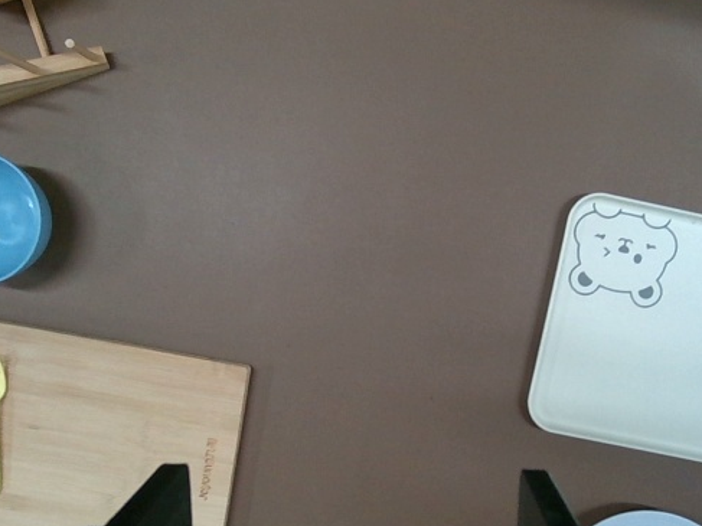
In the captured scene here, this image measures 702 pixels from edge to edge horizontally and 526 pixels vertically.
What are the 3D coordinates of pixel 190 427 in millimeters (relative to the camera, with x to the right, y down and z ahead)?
(-174, 180, 616)

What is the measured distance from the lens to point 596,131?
0.60 metres

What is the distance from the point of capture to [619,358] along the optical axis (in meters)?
0.59

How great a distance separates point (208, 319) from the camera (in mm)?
627

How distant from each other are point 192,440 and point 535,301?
0.41 meters

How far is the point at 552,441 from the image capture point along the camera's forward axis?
60.0 centimetres

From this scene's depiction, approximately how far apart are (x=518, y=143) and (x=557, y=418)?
0.31m

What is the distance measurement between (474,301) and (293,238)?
0.693ft

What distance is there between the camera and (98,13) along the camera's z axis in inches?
25.06

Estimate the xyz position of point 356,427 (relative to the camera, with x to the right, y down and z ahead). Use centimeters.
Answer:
(0.7, 18.3, 61.5)

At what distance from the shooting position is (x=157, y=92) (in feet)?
2.07

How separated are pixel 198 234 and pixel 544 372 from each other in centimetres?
41.0

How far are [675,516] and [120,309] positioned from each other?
25.72 inches

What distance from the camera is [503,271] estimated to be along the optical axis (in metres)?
0.60

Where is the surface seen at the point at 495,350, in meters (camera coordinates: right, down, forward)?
(0.160, 0.097, 0.605)

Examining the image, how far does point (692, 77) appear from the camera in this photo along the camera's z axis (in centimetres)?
59.0

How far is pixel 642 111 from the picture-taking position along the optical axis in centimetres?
59.4

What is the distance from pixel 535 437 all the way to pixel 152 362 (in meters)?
0.43
